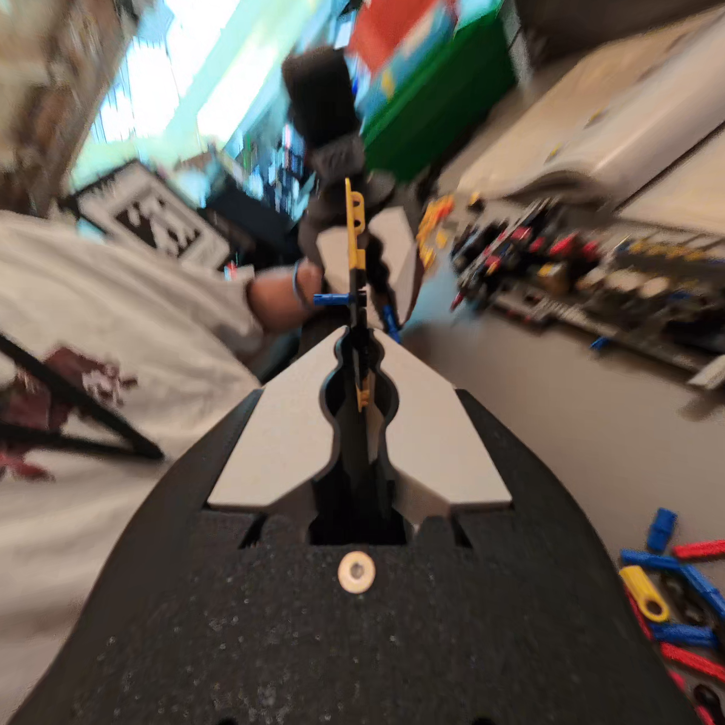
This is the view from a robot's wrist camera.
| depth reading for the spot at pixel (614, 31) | 13.4 inches |
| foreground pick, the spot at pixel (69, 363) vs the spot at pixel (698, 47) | The spot at pixel (698, 47) |
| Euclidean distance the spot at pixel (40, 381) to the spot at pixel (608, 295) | 16.5 inches |
